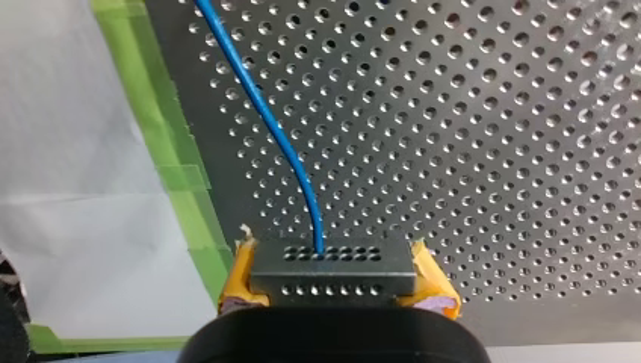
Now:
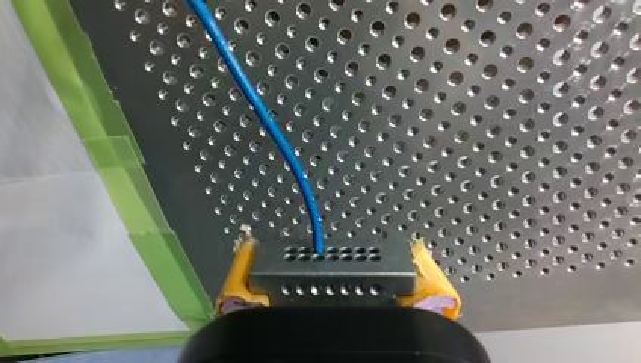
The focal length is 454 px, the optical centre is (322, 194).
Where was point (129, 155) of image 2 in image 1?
[197, 180]
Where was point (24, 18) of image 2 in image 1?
[119, 66]
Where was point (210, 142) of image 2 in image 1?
[269, 173]
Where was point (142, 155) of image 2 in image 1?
[209, 181]
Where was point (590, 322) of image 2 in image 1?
[597, 339]
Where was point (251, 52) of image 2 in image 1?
[312, 101]
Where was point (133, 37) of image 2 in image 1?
[212, 85]
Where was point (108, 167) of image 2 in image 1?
[177, 190]
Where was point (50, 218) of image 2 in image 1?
[118, 231]
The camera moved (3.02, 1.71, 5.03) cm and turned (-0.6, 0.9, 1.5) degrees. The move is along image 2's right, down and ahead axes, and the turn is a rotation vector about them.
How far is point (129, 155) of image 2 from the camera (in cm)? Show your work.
Same point in image 1: (197, 180)
Lens distortion: small
Corrected for the turn = (197, 180) rotated by (0.6, -0.9, -1.5) degrees = (189, 179)
Parallax in x = 189 − 129 = 60 px
Pixels from centre = 189 − 322 = -133 px
Depth = (focal length × move right − pixels from centre × move ahead) / parallax = (454 × 3.02 − (-133) × 5.03) / 60 = (1371.08 − (-668.99)) / 60 = 2040.07 / 60 = 34.0 cm
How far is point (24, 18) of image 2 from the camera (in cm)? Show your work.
Same point in image 1: (119, 66)
Lens distortion: small
Corrected for the turn = (119, 66) rotated by (0.6, -0.9, -1.5) degrees = (106, 65)
Parallax in x = 106 − 24 = 82 px
Pixels from centre = 106 − 322 = -216 px
Depth = (focal length × move right − pixels from centre × move ahead) / parallax = (454 × 3.02 − (-216) × 5.03) / 82 = (1371.08 − (-1086.48)) / 82 = 2457.56 / 82 = 30.0 cm
